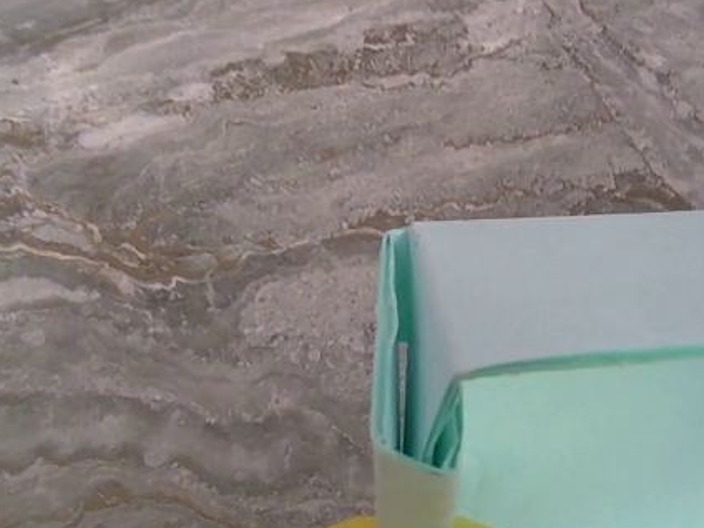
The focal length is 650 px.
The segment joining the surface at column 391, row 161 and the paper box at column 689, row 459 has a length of 166 millimetres.
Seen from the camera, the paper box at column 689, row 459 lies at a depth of 101 millimetres.
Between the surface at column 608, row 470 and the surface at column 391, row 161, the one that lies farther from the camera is the surface at column 391, row 161.
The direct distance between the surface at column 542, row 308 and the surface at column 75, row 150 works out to 222 millimetres.
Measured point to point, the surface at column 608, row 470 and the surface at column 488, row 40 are 241 millimetres apart.
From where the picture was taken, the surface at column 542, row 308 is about 66 millimetres away.
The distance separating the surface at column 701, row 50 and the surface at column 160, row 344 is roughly 274 millimetres.
